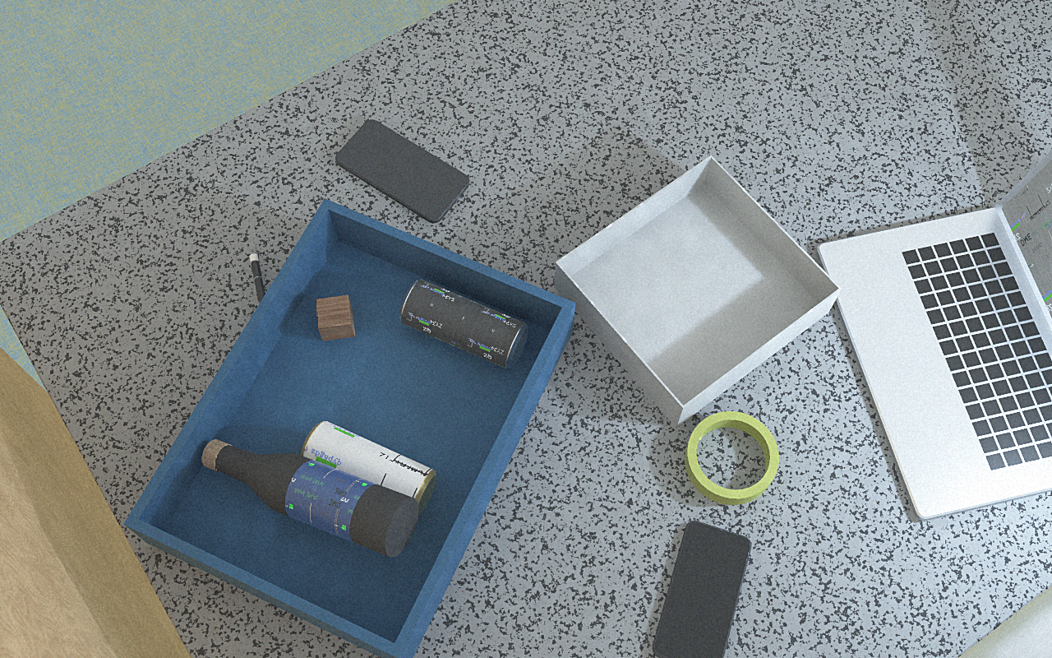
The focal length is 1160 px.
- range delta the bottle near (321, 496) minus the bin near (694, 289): -0.6 feet
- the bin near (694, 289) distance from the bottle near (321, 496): 1.6 feet
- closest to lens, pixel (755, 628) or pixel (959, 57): pixel (755, 628)
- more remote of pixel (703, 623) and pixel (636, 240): pixel (636, 240)
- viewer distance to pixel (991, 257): 4.3 feet
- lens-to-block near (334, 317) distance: 4.1 feet
